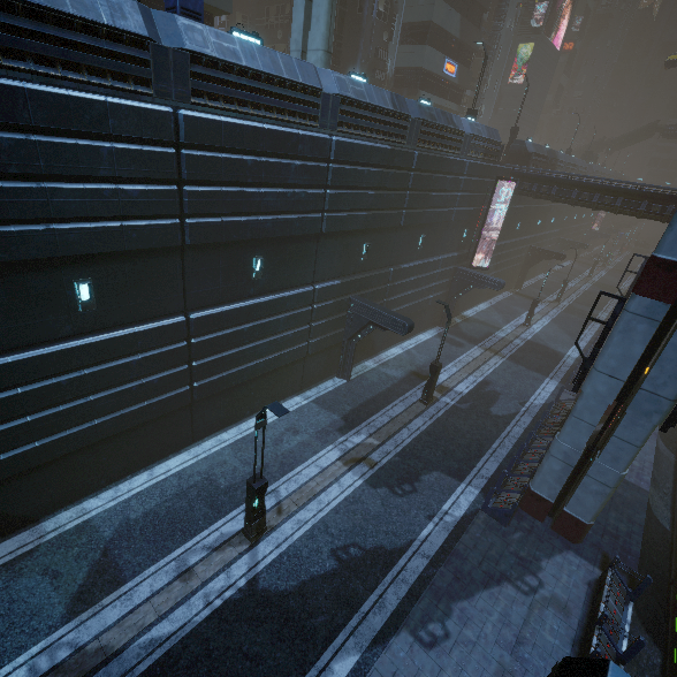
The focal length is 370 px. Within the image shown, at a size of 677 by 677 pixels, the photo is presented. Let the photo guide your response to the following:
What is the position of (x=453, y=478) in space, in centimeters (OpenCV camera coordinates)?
(482, 588, 1554)

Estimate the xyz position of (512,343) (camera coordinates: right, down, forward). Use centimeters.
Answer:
(1348, 39, 2849)

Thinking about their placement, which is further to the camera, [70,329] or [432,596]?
[432,596]

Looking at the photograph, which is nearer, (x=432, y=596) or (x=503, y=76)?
(x=432, y=596)

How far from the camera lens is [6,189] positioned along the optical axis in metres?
7.84

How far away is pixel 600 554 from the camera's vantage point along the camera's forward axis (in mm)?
13328

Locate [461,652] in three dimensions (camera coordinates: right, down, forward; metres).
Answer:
(3.34, 8.54, 10.09)

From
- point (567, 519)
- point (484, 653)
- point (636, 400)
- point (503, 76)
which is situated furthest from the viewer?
point (503, 76)

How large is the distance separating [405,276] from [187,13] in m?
15.7

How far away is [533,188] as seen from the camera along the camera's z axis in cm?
2688

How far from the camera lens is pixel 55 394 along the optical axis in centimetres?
1027

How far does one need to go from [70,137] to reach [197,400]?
9.06m

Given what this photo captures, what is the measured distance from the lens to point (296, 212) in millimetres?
14233

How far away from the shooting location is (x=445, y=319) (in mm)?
29102

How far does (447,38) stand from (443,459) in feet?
114

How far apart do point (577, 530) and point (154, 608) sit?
13.9 m

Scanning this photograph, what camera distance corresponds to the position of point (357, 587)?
11183 millimetres

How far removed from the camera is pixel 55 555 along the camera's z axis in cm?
1082

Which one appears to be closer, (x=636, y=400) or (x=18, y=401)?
(x=18, y=401)

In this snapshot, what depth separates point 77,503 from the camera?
1231 centimetres

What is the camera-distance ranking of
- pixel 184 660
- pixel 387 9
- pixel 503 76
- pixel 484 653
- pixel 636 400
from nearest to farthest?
pixel 184 660
pixel 484 653
pixel 636 400
pixel 387 9
pixel 503 76

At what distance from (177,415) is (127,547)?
4.42m

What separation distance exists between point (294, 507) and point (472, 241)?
22607 millimetres
